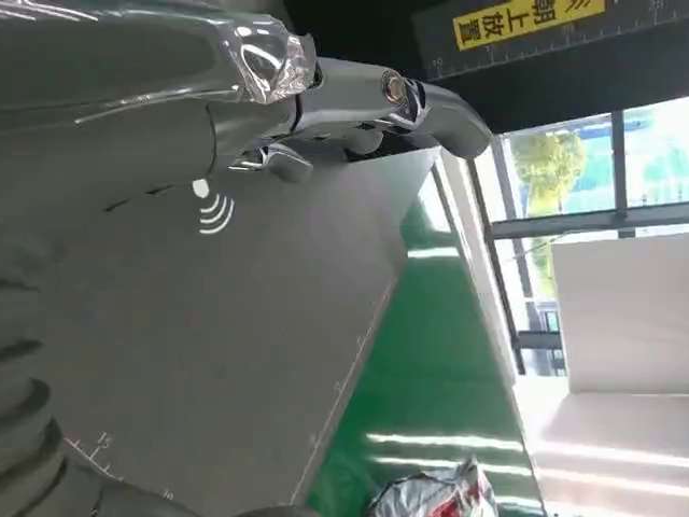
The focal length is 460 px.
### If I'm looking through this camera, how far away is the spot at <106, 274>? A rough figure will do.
Roughly 21 cm

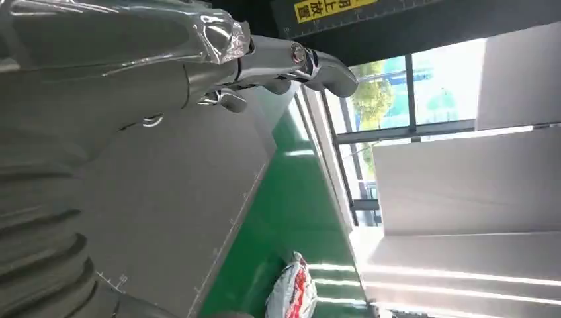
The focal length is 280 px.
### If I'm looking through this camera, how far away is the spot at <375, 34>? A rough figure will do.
Roughly 32 cm

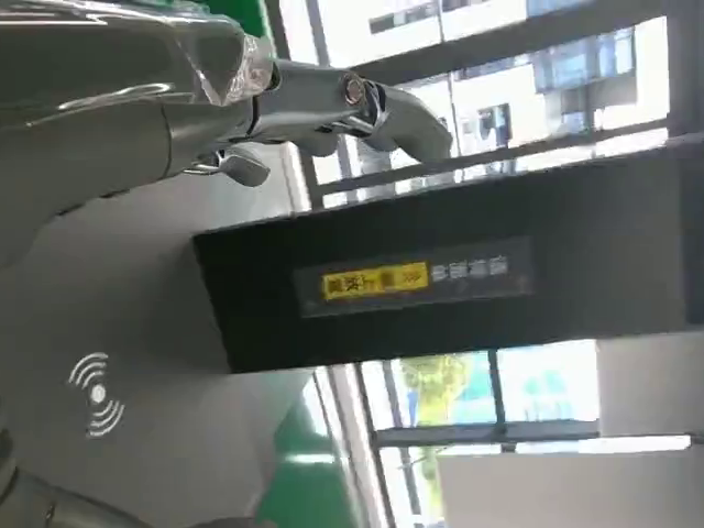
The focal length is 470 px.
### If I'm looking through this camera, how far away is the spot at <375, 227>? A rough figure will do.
Roughly 40 cm

